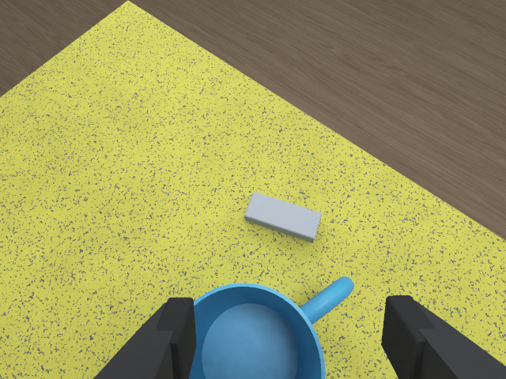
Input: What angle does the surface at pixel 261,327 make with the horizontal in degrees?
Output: about 0 deg
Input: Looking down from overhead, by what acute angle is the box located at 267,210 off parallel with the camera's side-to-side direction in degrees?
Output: about 20 deg
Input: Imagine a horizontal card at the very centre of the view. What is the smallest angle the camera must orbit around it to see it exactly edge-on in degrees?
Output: about 67 deg
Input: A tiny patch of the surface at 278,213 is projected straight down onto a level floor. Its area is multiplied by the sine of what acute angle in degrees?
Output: about 90 deg
